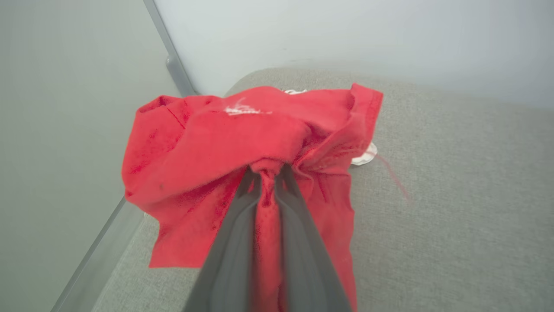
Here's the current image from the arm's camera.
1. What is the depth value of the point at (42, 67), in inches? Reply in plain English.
Seen from the camera, the point at (42, 67) lies at a depth of 12.9 inches.
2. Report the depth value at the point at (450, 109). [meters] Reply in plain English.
The point at (450, 109) sits 0.285 meters from the camera.
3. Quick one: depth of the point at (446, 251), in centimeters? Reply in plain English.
The camera is separated from the point at (446, 251) by 18.0 centimeters.
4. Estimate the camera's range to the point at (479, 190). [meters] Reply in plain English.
The z-distance from the camera to the point at (479, 190) is 0.208 meters.
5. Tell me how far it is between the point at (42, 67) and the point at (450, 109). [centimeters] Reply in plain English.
Measured point to point, the point at (42, 67) and the point at (450, 109) are 63.2 centimeters apart.
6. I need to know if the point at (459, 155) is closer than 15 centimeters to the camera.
no
